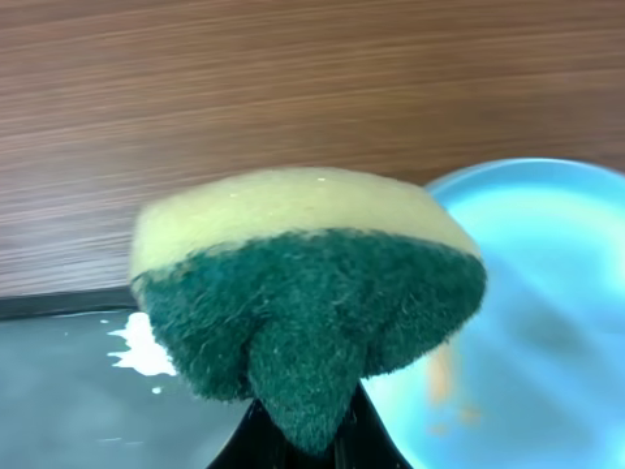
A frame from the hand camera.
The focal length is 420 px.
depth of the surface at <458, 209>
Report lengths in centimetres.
20.2
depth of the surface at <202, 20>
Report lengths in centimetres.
25.7
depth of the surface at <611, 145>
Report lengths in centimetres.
23.3
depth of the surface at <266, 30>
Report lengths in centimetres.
25.4
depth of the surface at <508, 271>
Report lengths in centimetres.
20.5
